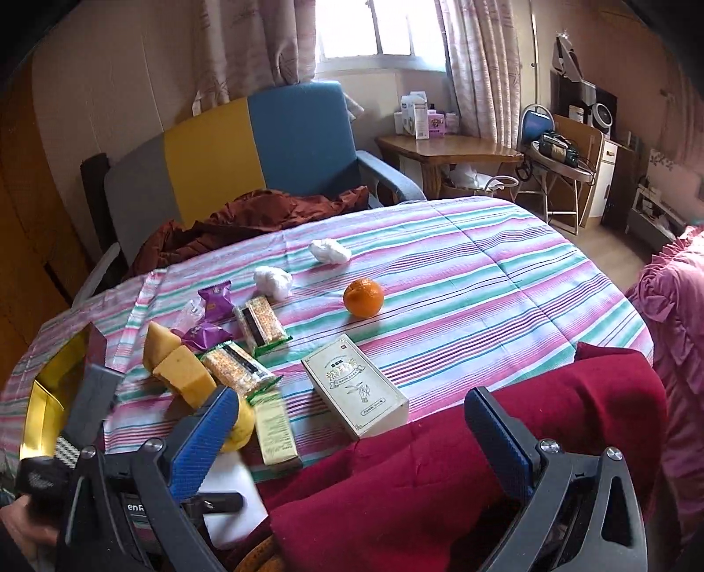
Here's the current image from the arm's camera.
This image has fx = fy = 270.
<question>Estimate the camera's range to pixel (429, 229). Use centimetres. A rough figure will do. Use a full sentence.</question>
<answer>The camera sees pixel (429, 229) at a depth of 50 centimetres.</answer>
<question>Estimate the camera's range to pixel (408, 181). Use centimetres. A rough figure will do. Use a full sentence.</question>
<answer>The camera sees pixel (408, 181) at a depth of 72 centimetres.</answer>
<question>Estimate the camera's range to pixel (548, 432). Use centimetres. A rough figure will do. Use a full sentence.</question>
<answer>The camera sees pixel (548, 432) at a depth of 11 centimetres.</answer>
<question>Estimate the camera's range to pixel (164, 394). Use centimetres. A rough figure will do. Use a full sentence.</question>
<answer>The camera sees pixel (164, 394) at a depth of 29 centimetres.</answer>
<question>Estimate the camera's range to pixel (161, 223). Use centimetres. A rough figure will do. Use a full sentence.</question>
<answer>The camera sees pixel (161, 223) at a depth of 90 centimetres.</answer>
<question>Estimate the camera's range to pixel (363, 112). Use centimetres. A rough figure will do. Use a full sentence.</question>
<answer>The camera sees pixel (363, 112) at a depth of 102 centimetres.</answer>
